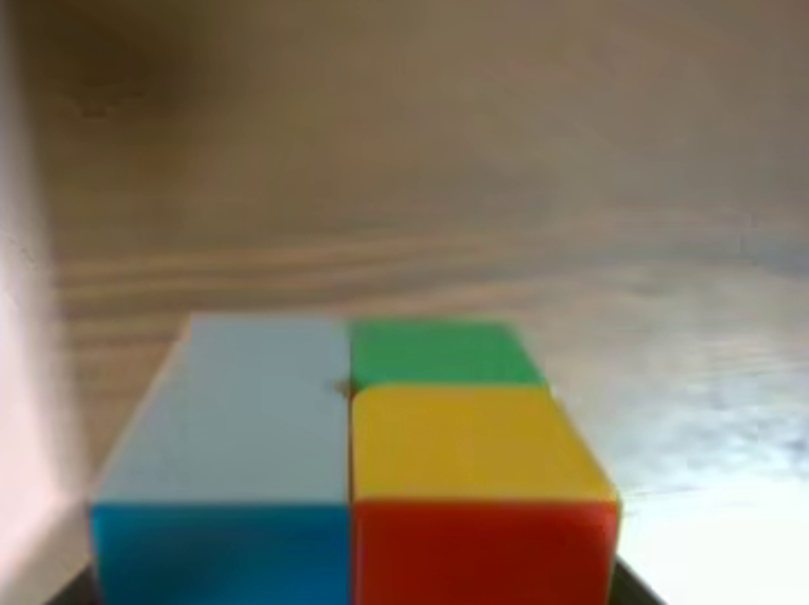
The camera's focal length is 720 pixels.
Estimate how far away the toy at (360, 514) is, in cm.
6.5
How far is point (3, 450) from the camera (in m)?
0.235
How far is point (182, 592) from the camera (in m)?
0.068
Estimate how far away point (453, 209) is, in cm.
21.1
